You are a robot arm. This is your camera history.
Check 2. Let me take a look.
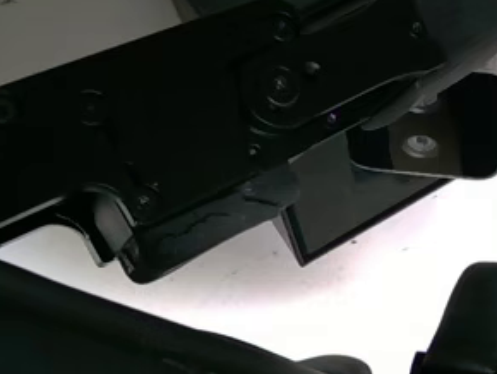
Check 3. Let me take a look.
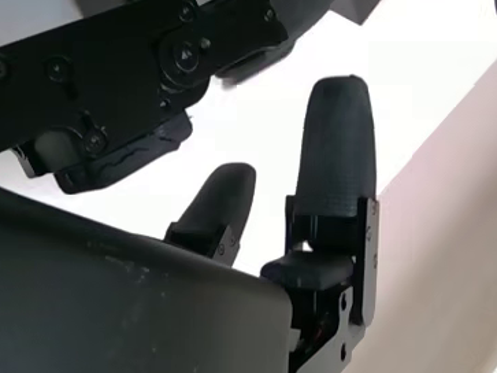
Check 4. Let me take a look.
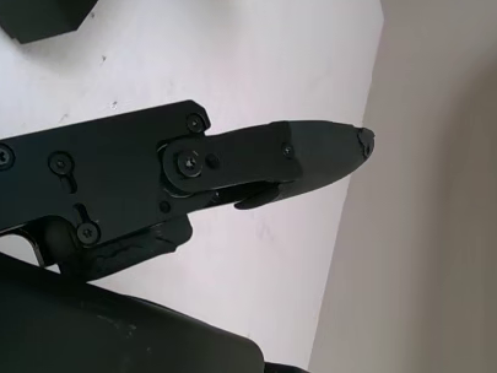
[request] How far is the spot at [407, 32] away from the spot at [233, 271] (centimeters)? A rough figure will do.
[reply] 76 cm
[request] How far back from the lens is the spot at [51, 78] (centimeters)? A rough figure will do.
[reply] 28 cm
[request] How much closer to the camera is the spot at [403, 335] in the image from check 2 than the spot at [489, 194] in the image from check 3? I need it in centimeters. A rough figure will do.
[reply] 49 cm
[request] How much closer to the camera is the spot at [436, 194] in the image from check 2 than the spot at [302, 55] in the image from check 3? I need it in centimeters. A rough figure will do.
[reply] 7 cm
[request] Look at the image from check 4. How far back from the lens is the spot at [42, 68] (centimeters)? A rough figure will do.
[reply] 27 cm
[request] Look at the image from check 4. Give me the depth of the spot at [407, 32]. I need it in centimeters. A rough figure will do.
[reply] 104 cm
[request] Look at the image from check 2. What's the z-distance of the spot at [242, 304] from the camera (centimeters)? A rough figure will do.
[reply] 26 cm
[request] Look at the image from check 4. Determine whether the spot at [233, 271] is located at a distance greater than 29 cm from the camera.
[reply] yep
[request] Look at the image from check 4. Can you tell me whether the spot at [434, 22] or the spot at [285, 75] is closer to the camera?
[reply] the spot at [285, 75]
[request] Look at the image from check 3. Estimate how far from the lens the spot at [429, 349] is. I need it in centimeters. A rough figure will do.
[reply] 82 cm
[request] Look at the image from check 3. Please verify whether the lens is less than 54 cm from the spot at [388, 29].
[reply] yep
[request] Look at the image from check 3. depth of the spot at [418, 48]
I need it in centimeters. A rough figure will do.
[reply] 52 cm
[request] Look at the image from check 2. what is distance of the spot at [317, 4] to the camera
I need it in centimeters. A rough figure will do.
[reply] 13 cm
